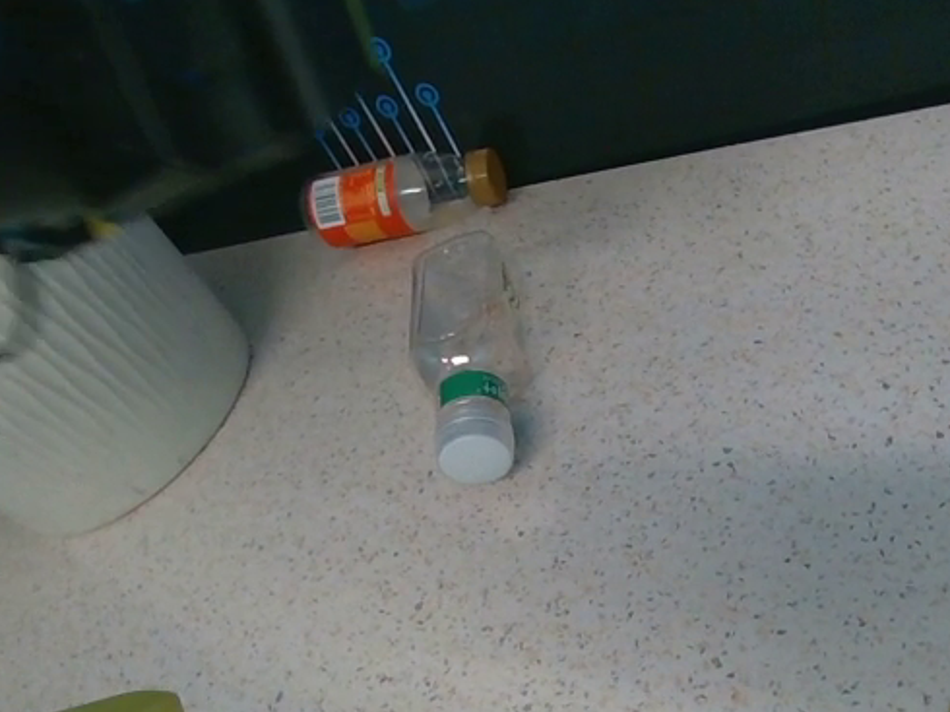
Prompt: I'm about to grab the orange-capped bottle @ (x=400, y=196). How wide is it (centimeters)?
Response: 5.5 cm

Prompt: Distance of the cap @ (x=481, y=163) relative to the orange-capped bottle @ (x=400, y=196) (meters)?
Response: 0.067 m

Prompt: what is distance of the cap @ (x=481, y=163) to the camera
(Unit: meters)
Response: 0.549 m

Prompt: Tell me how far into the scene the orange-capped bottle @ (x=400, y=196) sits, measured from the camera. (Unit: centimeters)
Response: 56.5 cm

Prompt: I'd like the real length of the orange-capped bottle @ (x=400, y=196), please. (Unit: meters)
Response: 0.160 m

